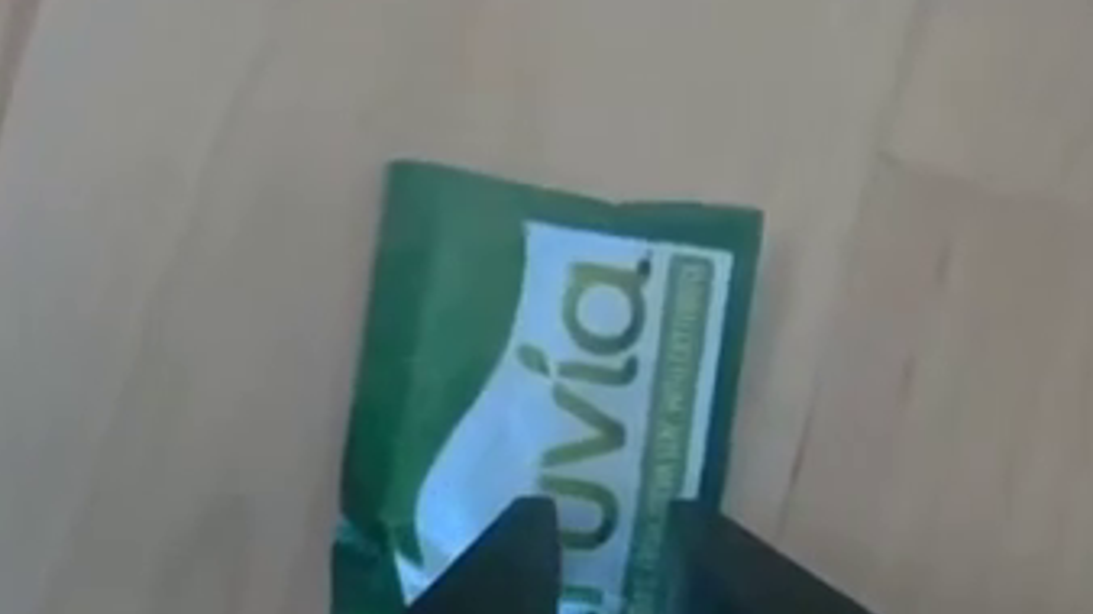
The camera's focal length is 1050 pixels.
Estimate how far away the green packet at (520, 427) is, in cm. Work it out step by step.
Real span ≈ 3.9 cm
Edge pixels: (352, 401), (726, 460)
Apparent span = √((726 − 352)² + (460 − 401)²) = 379 px
Depth = focal length × real span ÷ apparent span = 1050 × 3.9 ÷ 379 = 10.8 cm
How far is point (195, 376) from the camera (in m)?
0.111
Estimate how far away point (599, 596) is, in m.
0.107
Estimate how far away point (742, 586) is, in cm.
8.5
